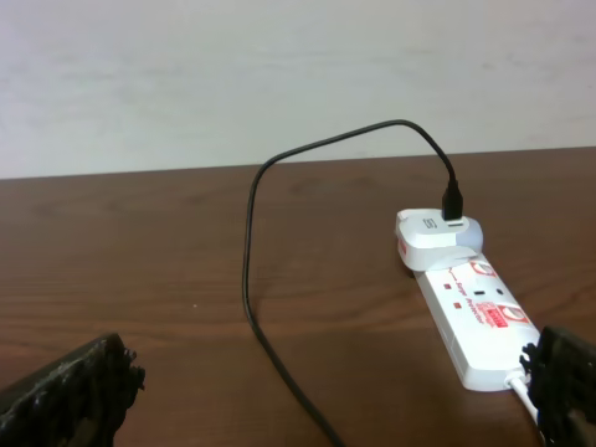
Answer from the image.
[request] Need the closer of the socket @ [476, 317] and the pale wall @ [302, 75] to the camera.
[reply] The socket is the nearer one.
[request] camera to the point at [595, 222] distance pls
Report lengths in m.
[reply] Maybe 0.423 meters.
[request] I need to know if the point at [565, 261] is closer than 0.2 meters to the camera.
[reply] No.
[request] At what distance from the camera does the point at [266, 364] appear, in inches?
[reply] Roughly 11.6 inches.
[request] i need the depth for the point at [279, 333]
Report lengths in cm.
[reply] About 32.0 centimeters from the camera.
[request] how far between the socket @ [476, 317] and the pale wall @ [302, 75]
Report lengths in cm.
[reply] Straight line: 39.9 centimeters.
